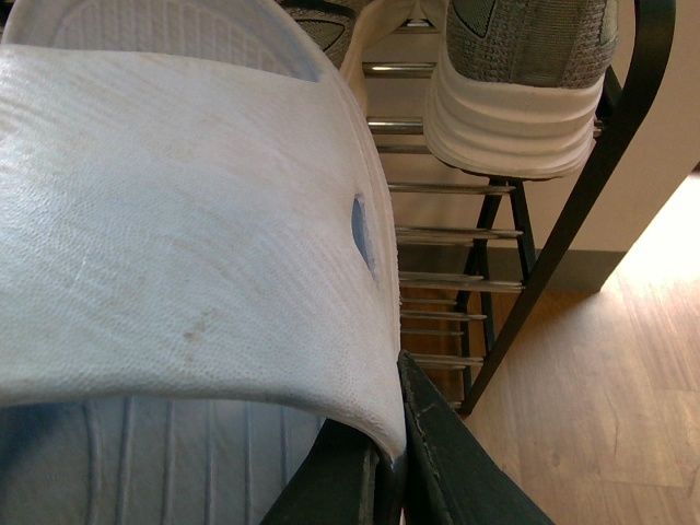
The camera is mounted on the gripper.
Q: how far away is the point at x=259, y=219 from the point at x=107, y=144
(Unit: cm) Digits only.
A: 2.6
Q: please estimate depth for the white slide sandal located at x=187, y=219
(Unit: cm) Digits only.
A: 6.2
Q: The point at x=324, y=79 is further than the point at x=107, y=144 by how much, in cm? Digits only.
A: 3.5
